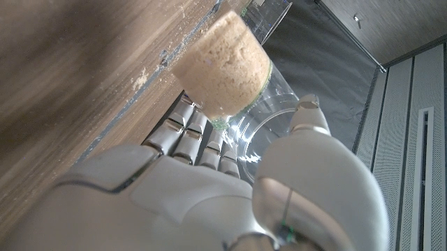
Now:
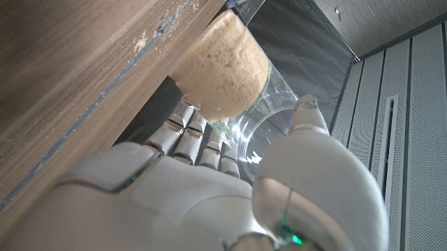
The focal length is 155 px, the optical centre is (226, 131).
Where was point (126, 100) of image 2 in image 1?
[130, 133]
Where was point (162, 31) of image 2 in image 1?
[166, 63]
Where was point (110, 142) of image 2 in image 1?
hidden
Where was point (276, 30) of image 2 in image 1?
[291, 44]
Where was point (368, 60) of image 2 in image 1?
[393, 68]
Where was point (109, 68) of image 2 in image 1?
[102, 114]
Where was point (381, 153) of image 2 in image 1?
[416, 174]
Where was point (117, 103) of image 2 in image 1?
[118, 139]
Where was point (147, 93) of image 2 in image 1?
[154, 119]
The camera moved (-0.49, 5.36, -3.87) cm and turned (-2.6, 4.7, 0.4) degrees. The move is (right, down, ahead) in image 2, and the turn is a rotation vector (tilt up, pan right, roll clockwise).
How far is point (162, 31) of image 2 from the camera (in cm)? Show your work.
In image 1: (166, 63)
Lens distortion: small, but non-square pixels can throw off triangulation
Depth by eye: about 29.5 cm
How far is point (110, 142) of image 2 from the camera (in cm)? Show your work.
In image 1: hidden, so can't triangulate
Depth by eye: about 42.2 cm
